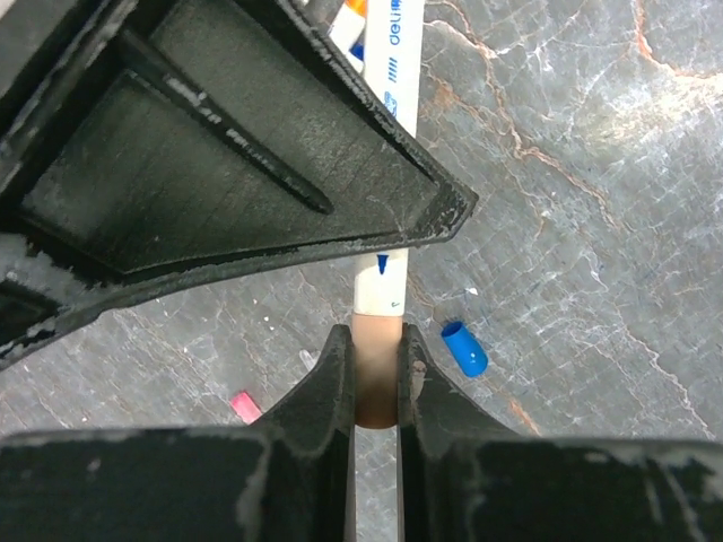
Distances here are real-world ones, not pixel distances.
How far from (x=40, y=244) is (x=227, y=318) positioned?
0.250 m

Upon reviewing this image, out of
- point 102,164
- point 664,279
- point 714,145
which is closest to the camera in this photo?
point 102,164

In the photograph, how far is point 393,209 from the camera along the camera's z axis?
4.37 inches

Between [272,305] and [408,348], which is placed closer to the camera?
[408,348]

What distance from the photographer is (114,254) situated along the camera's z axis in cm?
8.9

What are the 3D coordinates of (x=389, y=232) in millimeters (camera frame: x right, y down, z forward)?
(7, -9, 112)

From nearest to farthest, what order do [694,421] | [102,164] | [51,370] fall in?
1. [102,164]
2. [694,421]
3. [51,370]

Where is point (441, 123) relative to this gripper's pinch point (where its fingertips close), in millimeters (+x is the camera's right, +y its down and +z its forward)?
(34, -91, 89)

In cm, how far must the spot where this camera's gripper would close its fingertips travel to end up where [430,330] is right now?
14.6

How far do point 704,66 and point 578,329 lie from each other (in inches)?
5.51

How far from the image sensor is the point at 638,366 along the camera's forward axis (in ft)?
0.877

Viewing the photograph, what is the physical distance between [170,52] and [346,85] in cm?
3.2

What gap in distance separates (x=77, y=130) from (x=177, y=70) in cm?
1.9

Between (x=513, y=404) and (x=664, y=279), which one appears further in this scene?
(x=513, y=404)

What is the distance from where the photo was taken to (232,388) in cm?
35.1

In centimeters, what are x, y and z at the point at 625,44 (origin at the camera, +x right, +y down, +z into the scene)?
(11.5, -9.9, 20.5)

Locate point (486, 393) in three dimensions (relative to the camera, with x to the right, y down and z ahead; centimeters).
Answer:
(7.8, 7.6, 30.1)

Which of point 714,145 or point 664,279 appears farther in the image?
point 664,279

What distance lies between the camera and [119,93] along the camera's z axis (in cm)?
8.3

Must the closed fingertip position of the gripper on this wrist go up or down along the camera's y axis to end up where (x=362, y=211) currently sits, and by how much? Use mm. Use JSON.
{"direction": "up", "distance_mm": 32}

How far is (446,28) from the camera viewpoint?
220mm

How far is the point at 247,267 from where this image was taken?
9.7cm

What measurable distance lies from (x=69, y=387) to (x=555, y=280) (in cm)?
37.0

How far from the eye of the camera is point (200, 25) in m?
0.085

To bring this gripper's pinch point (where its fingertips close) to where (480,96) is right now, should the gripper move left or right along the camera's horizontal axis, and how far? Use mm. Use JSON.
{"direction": "right", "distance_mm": 51}

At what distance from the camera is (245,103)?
9.2 centimetres

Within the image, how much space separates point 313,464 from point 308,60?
76 mm
